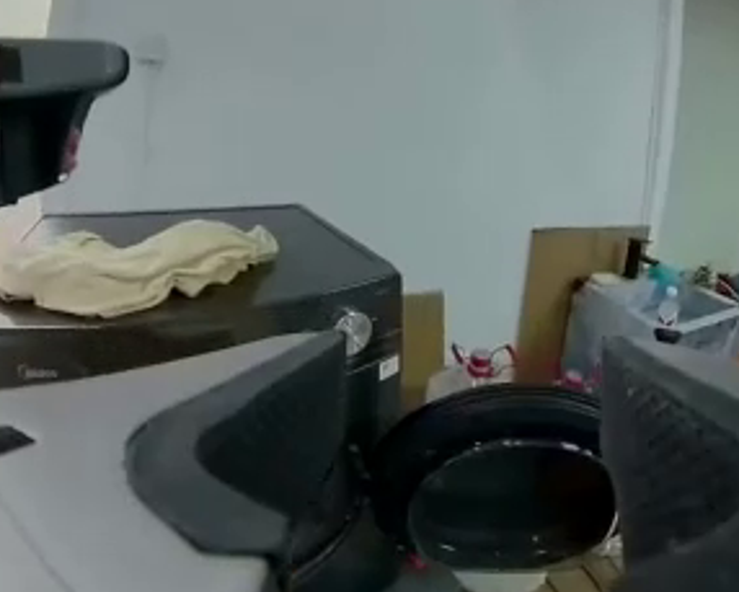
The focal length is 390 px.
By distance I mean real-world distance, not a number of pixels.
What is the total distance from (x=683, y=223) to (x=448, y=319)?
1580mm

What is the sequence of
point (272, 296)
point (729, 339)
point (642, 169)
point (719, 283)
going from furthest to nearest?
1. point (719, 283)
2. point (642, 169)
3. point (729, 339)
4. point (272, 296)

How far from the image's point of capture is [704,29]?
1.280 m

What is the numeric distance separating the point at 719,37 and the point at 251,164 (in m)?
2.589

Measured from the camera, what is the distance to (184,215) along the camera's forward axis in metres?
0.830

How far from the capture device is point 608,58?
1.153m

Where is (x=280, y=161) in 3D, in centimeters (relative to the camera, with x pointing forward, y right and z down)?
(120.7, -29.6, -40.8)

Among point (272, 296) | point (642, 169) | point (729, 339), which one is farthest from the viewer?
point (642, 169)

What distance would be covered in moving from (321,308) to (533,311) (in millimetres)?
1241

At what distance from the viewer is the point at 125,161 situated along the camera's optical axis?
3.793 feet

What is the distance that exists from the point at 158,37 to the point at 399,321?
1.124 m

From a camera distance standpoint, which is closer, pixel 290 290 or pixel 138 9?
pixel 290 290

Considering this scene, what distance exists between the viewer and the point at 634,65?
117.9cm

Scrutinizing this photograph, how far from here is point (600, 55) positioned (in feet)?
3.757

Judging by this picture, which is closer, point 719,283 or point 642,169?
point 642,169

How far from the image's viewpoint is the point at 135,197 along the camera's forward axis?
121.1cm

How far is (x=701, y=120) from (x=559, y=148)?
120.9 cm

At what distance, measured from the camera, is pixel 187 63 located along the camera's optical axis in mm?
1041

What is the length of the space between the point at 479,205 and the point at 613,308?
24.96 inches

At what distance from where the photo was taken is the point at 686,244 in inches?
74.07

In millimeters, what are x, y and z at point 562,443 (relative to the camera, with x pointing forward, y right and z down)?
(578, 278, 243)

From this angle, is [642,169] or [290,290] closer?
[290,290]

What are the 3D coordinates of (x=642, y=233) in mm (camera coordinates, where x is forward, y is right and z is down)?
(1467, 1196, -199)
